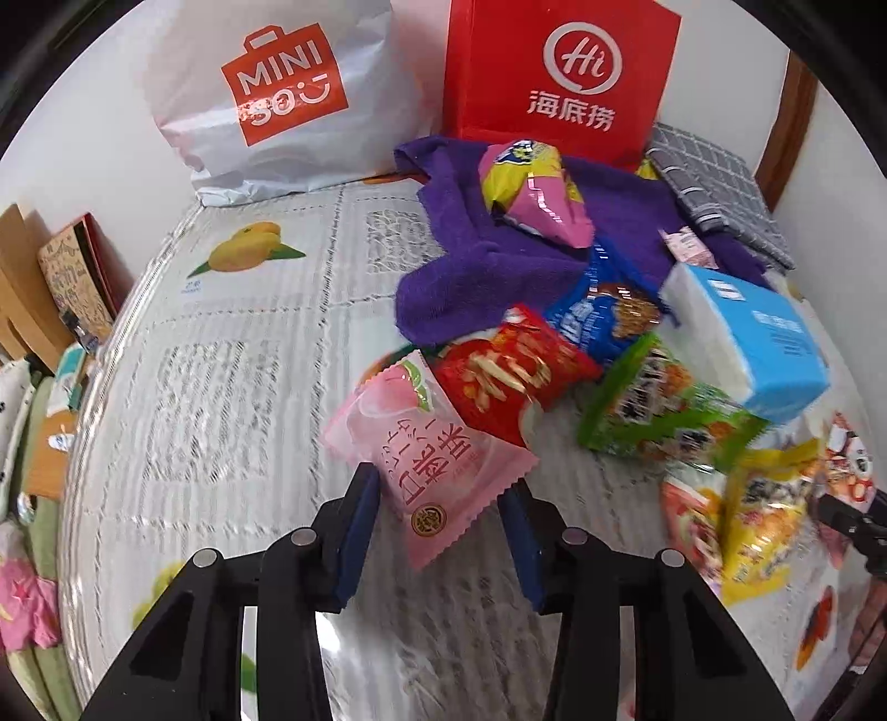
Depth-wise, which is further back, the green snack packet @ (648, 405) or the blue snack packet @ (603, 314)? The blue snack packet
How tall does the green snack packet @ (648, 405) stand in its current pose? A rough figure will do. ~56 mm
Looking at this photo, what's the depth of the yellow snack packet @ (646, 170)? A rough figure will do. ~301 mm
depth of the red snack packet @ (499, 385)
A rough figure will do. ~135 mm
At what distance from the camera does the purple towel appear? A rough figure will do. ~152 mm
